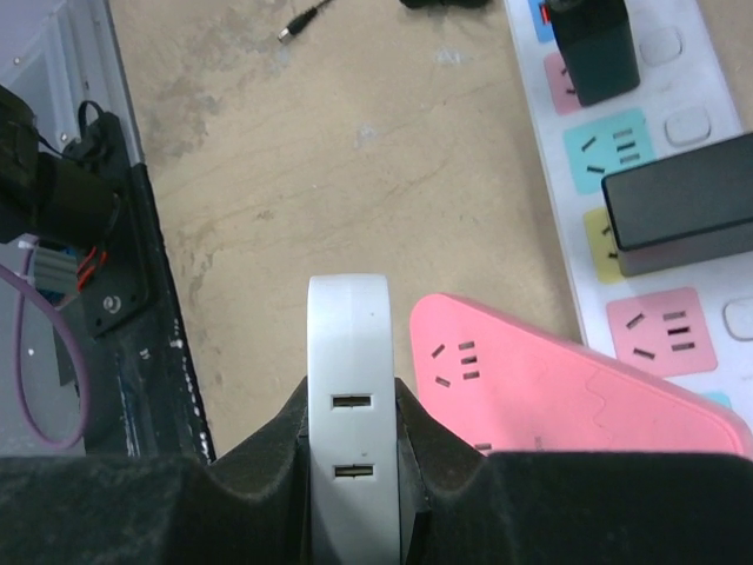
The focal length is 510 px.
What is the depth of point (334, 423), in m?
0.09
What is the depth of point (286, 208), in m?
0.35
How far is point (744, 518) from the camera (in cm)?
3.2
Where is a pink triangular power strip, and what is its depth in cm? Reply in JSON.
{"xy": [520, 389], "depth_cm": 19.9}
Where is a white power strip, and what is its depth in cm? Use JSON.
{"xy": [704, 323], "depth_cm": 19.7}
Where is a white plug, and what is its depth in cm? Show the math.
Location: (351, 352)
Edges: (308, 420), (394, 418)
Span in the image = √((394 − 308)² + (420 − 418)²) = 86 px
Real span ≈ 1.6 cm
Depth = focal length × real span ÷ span in the image = 510 × 1.6 ÷ 86 = 9.5 cm
